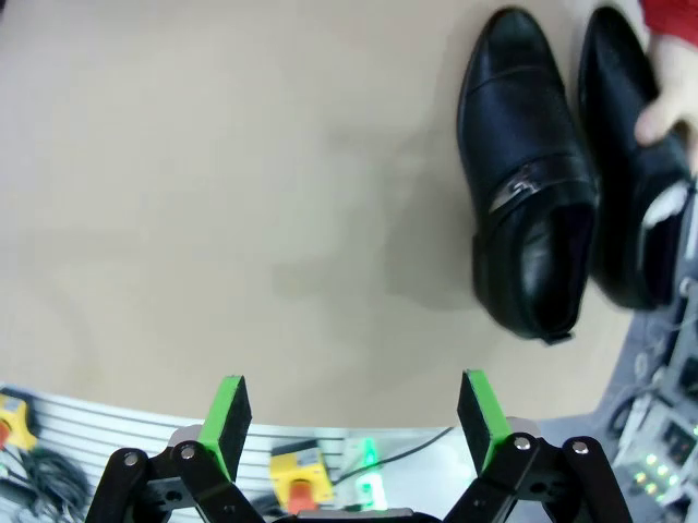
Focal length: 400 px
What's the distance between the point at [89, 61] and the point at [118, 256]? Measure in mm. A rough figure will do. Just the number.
174
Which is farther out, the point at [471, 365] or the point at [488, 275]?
point at [471, 365]
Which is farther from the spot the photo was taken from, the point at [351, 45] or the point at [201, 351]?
point at [201, 351]
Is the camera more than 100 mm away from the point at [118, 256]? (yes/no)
Yes.
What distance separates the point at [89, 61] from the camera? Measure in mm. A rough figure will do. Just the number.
251
